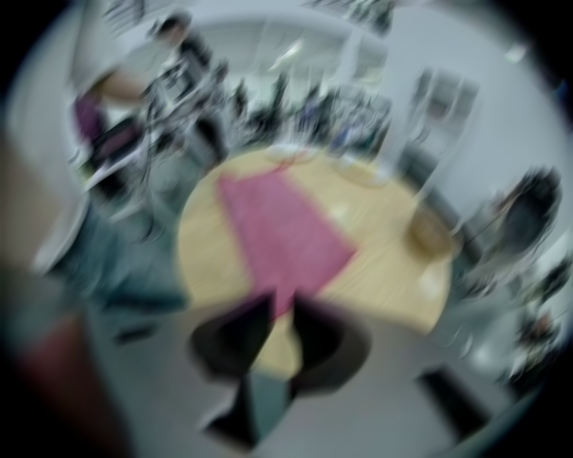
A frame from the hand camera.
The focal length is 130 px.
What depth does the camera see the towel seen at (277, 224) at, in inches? I'd say 8.5 in.
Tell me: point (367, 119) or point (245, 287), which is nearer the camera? Point (245, 287).
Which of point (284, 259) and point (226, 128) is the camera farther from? The more distant is point (226, 128).
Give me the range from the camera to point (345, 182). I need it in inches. I'd estimate 11.6 in.
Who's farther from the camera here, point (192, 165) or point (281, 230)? Point (192, 165) is further.
